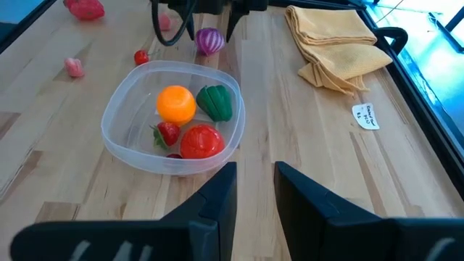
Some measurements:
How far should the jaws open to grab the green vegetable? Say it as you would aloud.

five centimetres

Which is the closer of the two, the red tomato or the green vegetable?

the red tomato

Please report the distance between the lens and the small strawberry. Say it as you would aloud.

thirty centimetres

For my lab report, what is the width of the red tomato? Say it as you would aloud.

five centimetres

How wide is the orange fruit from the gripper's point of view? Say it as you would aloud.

five centimetres

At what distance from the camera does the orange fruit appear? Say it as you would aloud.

thirty-one centimetres

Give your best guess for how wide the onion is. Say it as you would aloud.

five centimetres

